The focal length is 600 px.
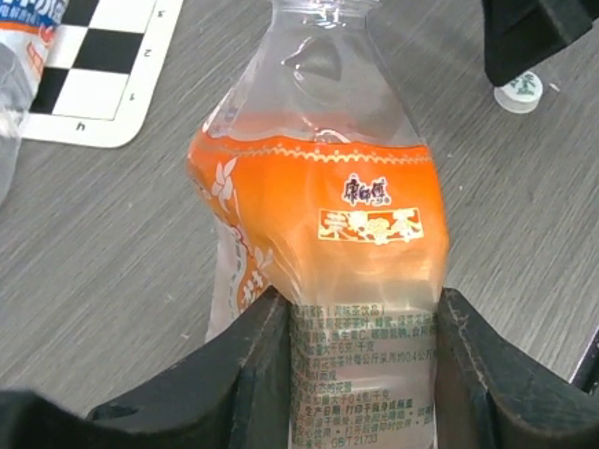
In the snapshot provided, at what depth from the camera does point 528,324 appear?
30.7cm

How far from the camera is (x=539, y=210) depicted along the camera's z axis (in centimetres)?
34.1

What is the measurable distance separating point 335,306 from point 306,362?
0.01m

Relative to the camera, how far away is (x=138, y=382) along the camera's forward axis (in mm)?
298

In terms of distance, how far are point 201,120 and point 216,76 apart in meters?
0.04

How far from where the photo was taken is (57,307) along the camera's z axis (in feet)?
1.04

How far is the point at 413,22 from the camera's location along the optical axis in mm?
417

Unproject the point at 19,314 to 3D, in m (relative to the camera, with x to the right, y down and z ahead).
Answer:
(-0.139, 0.045, 0.317)

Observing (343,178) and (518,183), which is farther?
(518,183)

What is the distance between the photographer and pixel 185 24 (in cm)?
41.5

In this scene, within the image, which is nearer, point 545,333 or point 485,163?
point 545,333

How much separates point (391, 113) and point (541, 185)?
0.796 feet

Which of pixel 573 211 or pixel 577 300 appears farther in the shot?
pixel 573 211

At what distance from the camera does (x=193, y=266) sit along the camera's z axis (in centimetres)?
32.7

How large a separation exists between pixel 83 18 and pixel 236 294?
0.33m

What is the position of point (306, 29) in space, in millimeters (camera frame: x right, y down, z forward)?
(2, -49, 150)

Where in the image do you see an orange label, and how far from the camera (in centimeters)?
(318, 194), 12.7 centimeters

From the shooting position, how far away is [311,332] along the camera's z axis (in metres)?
0.12
